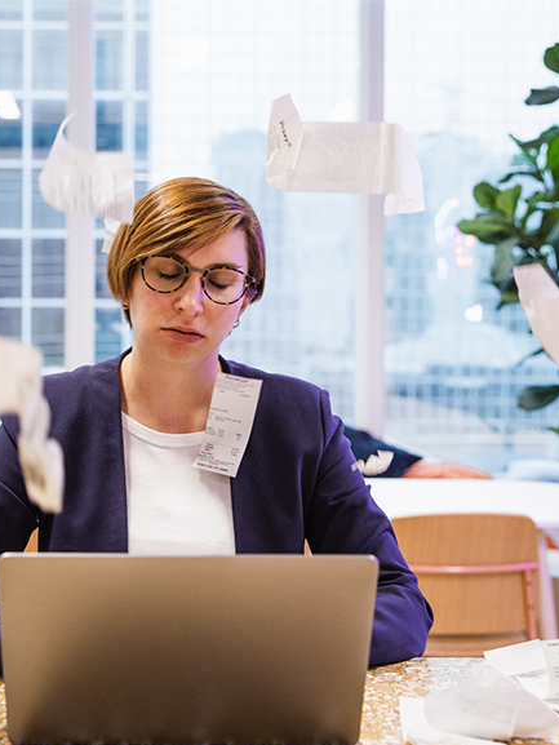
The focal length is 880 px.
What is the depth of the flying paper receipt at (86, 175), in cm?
84.9
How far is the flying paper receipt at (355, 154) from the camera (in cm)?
93.8
